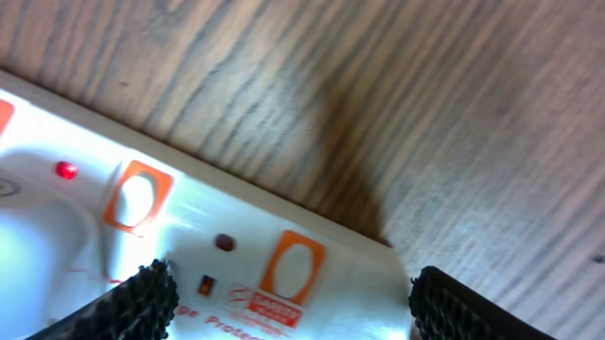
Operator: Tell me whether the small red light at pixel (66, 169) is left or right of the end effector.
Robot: Left, that's it.
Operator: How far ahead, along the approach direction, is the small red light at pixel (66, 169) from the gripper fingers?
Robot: The small red light at pixel (66, 169) is 13 mm ahead.
